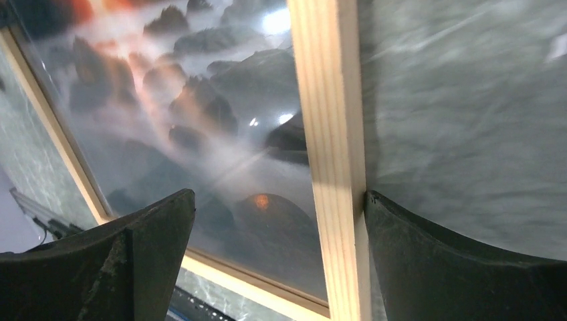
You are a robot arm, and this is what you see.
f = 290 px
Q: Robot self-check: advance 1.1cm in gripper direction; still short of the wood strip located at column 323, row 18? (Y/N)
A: Y
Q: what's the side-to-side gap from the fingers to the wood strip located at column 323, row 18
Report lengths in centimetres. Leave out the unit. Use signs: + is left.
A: -1.9
